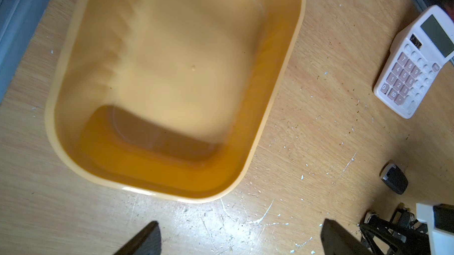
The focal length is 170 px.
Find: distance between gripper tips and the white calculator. 43.5 centimeters away.
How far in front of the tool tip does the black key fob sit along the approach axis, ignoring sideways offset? 21.2 centimeters from the fingertips.
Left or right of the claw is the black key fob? Right, I think.
